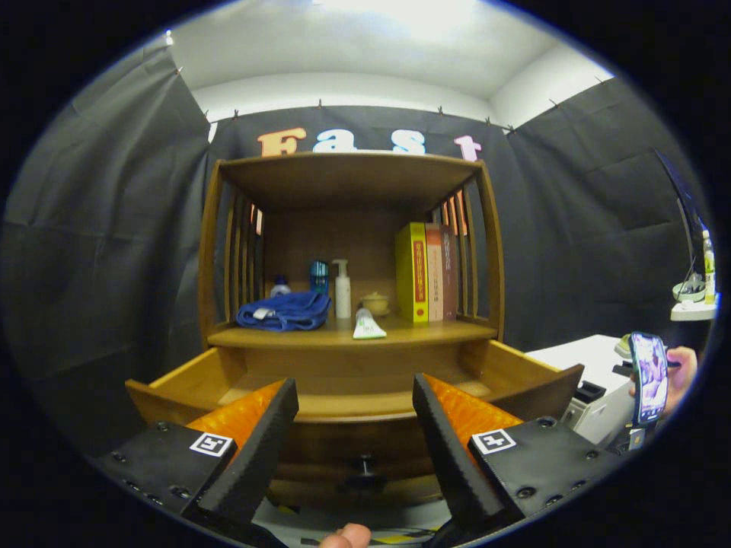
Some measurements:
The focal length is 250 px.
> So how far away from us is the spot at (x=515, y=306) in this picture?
The distance from the camera to the spot at (x=515, y=306) is 107 centimetres.
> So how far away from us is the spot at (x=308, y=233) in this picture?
The distance from the camera to the spot at (x=308, y=233) is 74 centimetres.
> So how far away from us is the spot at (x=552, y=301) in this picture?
The distance from the camera to the spot at (x=552, y=301) is 108 centimetres.
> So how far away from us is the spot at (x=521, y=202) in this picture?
The distance from the camera to the spot at (x=521, y=202) is 116 centimetres.
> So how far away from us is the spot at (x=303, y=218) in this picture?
The distance from the camera to the spot at (x=303, y=218) is 74 centimetres.
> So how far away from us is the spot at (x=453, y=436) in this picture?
The distance from the camera to the spot at (x=453, y=436) is 7 centimetres.
